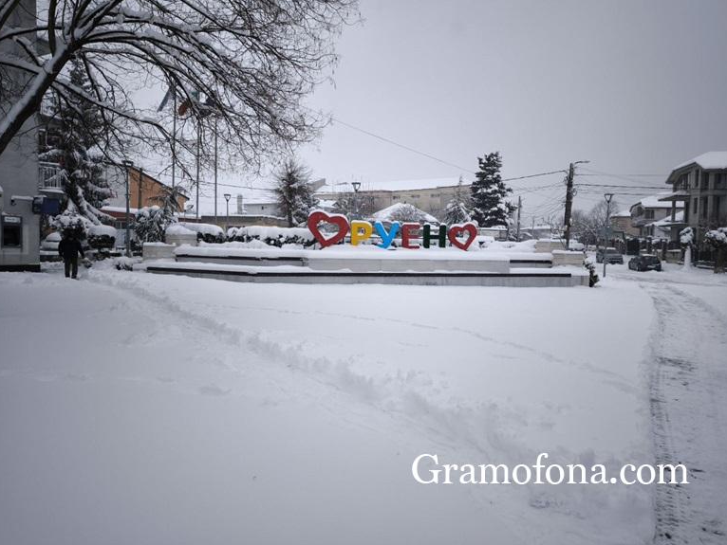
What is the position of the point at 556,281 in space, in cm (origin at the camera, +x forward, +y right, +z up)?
(1715, 790, -35)

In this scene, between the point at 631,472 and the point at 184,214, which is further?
the point at 184,214

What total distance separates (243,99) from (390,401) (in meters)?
7.12

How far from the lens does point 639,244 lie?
185 feet

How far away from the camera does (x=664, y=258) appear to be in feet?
146

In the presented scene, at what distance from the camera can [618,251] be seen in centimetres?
5858

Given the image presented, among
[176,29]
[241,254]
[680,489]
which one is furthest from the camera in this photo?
[241,254]

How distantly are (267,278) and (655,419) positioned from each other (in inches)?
497

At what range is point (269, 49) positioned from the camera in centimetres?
848

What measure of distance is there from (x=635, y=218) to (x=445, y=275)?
259 feet

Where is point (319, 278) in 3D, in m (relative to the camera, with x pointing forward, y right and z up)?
(15.38, -1.61, -0.20)

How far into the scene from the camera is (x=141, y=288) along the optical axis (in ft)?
39.6

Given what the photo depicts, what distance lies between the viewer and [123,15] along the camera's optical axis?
7418 millimetres

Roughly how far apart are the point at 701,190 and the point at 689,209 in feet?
13.8

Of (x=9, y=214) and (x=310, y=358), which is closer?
(x=310, y=358)

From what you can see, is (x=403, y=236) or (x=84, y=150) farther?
(x=403, y=236)

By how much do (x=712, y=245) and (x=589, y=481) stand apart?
3539 cm

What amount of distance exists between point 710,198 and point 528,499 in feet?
182

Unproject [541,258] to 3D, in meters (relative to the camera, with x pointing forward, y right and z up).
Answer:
(18.50, 7.86, 0.63)

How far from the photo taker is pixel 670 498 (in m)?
3.29

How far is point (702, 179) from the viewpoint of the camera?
45.3 metres

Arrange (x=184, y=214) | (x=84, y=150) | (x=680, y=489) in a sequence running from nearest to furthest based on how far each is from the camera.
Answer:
1. (x=680, y=489)
2. (x=84, y=150)
3. (x=184, y=214)

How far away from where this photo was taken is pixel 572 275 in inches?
685
